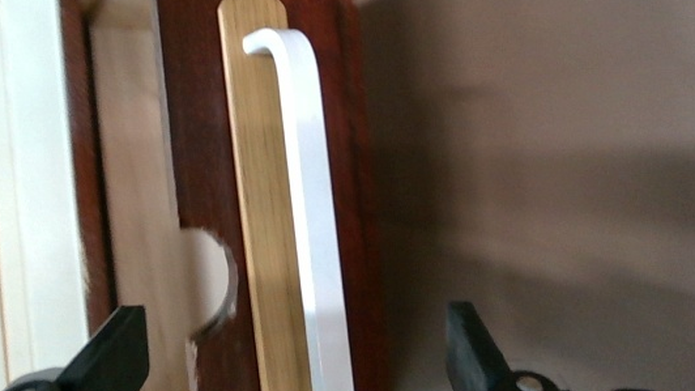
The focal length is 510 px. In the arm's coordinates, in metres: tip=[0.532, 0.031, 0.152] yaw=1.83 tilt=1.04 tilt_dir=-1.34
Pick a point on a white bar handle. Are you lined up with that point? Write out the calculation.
White bar handle: at (307, 234)
Spot straight below the gripper: (327, 276)
Offset right in the image ≈ -0.007 m
Offset up in the image ≈ 0.013 m
Image right, in the arm's axes = (cos(yaw), sin(yaw)) = (cos(1.83), sin(1.83)) = (-0.256, 0.967)
Image up, in the arm's axes = (-sin(yaw), cos(yaw)) = (-0.967, -0.256)
Move = offset right · image right + offset up · image up = -0.007 · (-0.256, 0.967) + 0.013 · (-0.967, -0.256) = (-0.011, -0.010) m
New position = tip + move = (0.532, 0.031) + (-0.011, -0.010) = (0.521, 0.021) m
Length of the move = √((-0.011)² + (-0.010)²) = 0.015 m
Lined up (within 0.02 m)? 0.015 < 0.02, so yes
